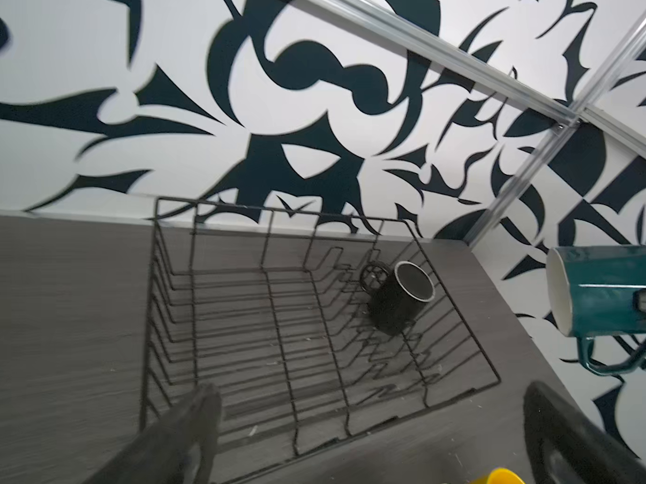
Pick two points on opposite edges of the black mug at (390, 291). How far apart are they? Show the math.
Physical size: about 11.6 cm
Edge pixels: (369, 313), (417, 265)
Size in the image = sqrt((417 - 369)^2 + (313 - 265)^2) = 68 px
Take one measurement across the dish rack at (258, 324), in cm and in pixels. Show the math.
Physical size: about 40.9 cm
Edge pixels: (246, 206), (335, 445)
Size in the image = sqrt((335 - 246)^2 + (445 - 206)^2) = 255 px
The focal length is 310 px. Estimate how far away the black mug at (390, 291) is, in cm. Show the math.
Depth = focal length * physical size / size in the image = 310 * 11.6 / 68 = 52.9 cm
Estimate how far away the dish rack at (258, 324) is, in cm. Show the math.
Depth = focal length * physical size / size in the image = 310 * 40.9 / 255 = 49.7 cm
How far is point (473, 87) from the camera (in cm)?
65.5
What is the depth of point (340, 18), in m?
0.467
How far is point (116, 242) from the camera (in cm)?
47.3
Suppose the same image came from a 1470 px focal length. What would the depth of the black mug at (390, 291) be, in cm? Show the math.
Depth = focal length * physical size / size in the image = 1470 * 11.6 / 68 = 250.8 cm
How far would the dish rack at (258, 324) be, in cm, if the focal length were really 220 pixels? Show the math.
Depth = focal length * physical size / size in the image = 220 * 40.9 / 255 = 35.3 cm
